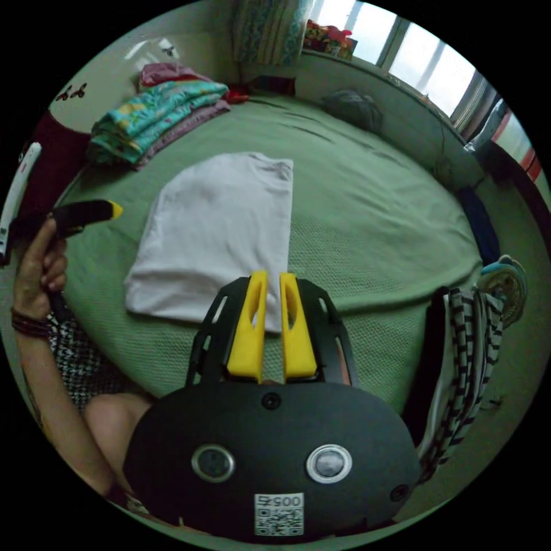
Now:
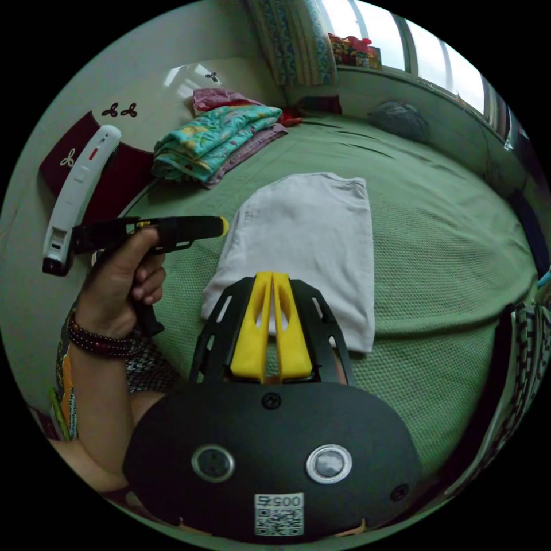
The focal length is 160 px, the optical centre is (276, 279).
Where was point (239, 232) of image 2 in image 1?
[157, 217]
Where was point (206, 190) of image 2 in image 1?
[134, 172]
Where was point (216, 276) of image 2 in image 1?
[134, 266]
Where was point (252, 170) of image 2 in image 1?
[183, 149]
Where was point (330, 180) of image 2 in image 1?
[257, 161]
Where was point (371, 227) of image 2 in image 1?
[290, 209]
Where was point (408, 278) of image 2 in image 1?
[324, 260]
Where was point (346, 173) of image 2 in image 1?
[275, 154]
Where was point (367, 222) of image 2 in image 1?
[287, 204]
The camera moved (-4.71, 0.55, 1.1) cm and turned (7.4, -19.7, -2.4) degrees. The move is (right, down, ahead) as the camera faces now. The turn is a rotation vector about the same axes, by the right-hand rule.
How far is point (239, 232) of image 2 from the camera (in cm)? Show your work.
Same point in image 1: (157, 217)
Lens distortion: too large to triangulate
Depth by eye ~ 28.0 cm
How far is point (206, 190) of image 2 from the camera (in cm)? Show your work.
Same point in image 1: (134, 172)
Lens distortion: too large to triangulate
Depth by eye ~ 42.9 cm
